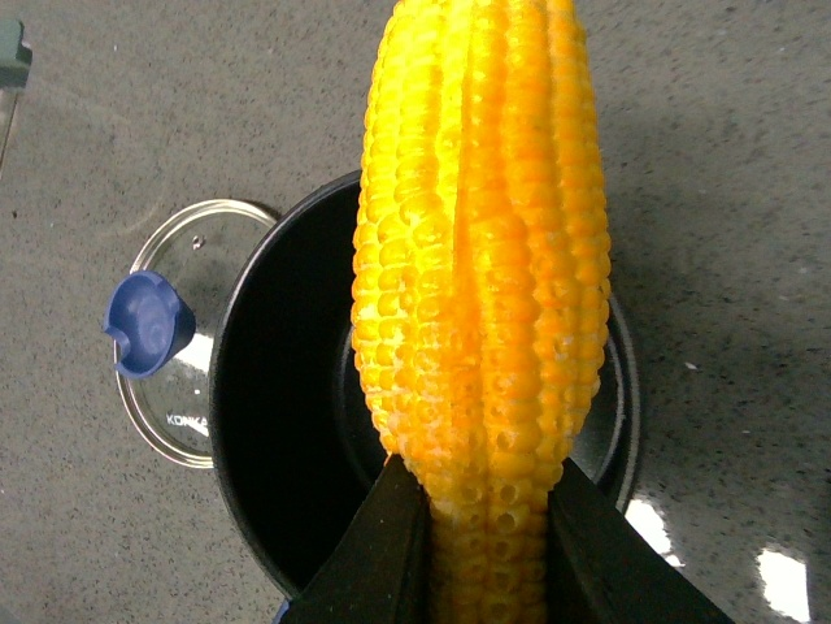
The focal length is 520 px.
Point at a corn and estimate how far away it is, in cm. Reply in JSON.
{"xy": [481, 291], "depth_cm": 7.6}
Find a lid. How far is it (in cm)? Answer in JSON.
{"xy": [165, 311], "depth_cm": 27.1}
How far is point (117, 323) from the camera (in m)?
0.274
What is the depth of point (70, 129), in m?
0.421
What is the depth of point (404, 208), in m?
0.082
